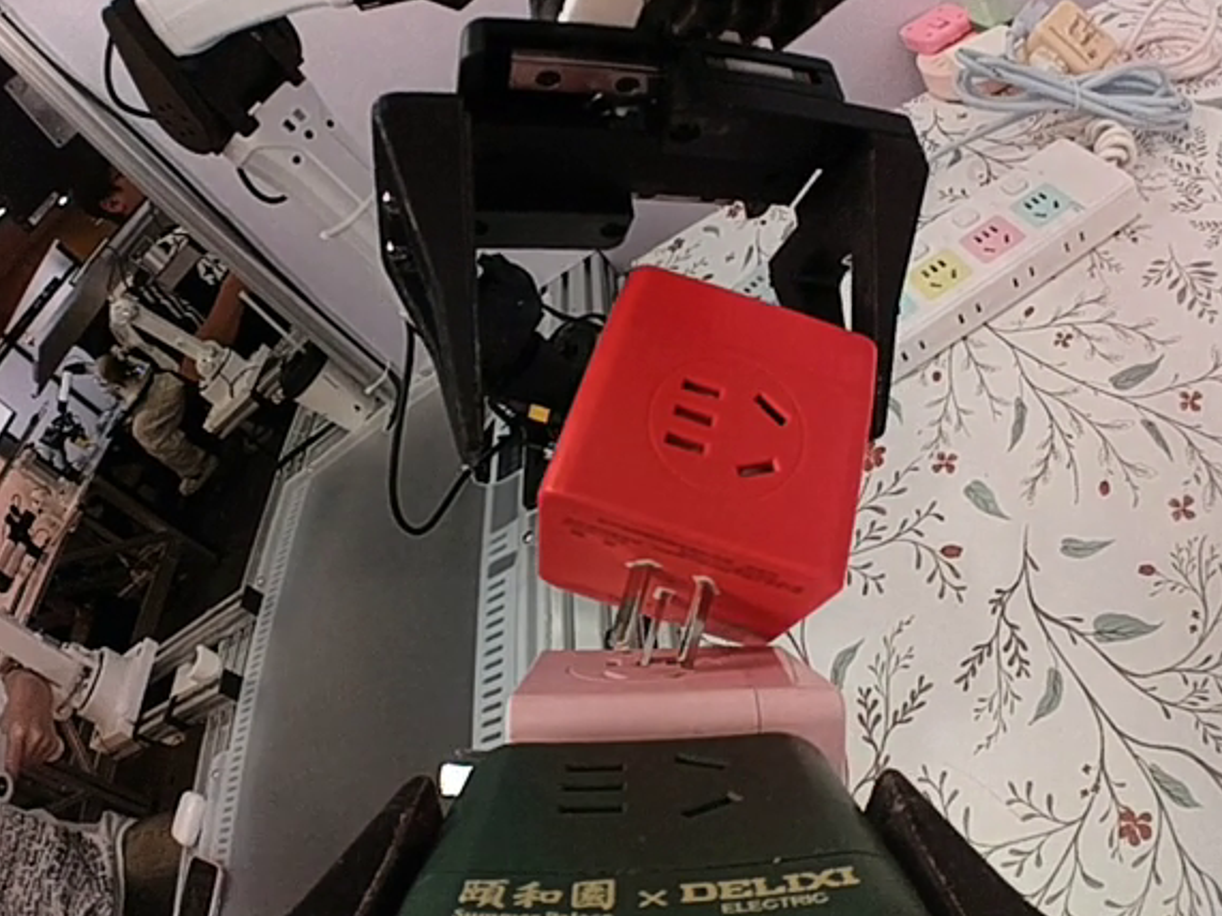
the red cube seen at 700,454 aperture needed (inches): 2.3
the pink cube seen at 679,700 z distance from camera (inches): 4.6
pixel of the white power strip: 1011,227
